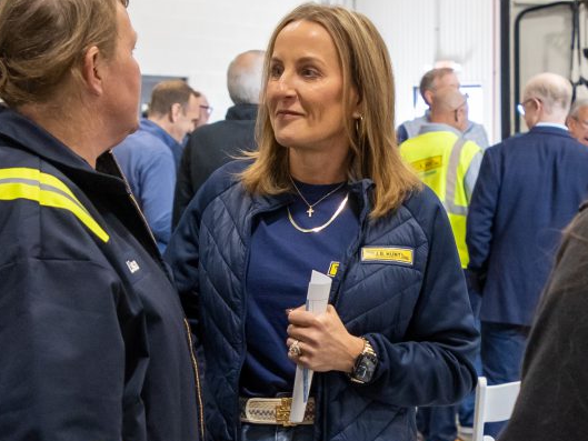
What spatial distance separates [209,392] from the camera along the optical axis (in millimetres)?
2095

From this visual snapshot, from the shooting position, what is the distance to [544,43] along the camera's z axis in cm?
774

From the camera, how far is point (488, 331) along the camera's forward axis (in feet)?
17.2

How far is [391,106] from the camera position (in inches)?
87.5

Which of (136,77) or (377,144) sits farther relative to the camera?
(377,144)

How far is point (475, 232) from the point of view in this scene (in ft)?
16.9

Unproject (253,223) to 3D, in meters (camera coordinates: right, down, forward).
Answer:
(-0.08, 0.01, 2.16)

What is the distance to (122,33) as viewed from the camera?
5.89ft

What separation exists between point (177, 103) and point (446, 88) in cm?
178

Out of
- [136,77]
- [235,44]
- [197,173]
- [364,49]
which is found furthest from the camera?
[235,44]

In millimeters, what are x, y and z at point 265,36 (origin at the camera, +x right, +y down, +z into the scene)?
(-370, -2378, 14408)

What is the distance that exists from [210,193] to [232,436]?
0.50 metres

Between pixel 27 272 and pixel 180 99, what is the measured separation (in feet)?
17.4

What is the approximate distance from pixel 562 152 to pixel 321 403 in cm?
328

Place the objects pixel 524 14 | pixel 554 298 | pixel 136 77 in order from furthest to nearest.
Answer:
1. pixel 524 14
2. pixel 136 77
3. pixel 554 298

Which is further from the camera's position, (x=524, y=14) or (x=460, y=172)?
(x=524, y=14)

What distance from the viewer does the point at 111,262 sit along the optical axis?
1.64 m

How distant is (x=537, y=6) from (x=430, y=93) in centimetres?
233

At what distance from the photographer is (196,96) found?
7.43m

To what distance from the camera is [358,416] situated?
6.73 ft

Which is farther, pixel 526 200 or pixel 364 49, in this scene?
pixel 526 200

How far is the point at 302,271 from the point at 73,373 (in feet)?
2.24

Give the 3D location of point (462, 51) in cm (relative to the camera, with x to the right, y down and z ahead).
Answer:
(243, -244, 1594)
